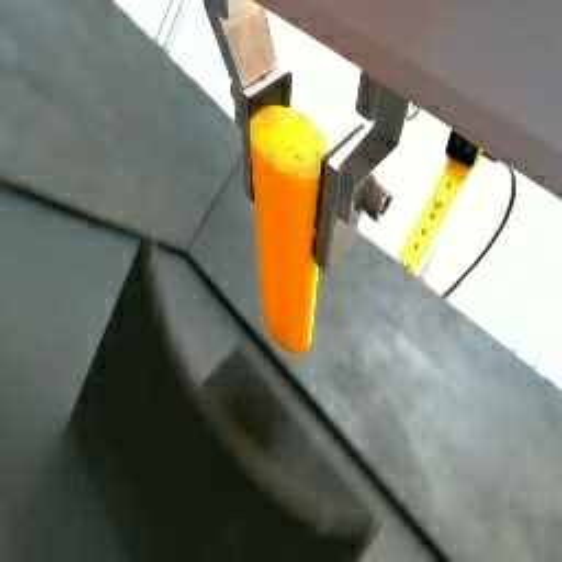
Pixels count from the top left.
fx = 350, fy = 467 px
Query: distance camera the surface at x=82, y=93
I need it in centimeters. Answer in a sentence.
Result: It's 34.5 centimetres away.
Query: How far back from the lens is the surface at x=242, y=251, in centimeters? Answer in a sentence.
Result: It's 44.9 centimetres away.
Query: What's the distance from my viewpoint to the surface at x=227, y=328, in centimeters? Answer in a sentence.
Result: It's about 36.7 centimetres away.
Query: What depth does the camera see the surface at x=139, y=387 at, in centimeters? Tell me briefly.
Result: 13.8 centimetres.
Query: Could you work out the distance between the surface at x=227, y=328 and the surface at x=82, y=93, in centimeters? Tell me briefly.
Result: Close to 23.2 centimetres.
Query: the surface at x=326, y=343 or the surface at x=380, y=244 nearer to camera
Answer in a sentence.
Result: The closer one is the surface at x=326, y=343.
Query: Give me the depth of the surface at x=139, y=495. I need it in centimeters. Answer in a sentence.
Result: It's roughly 13.2 centimetres from the lens.
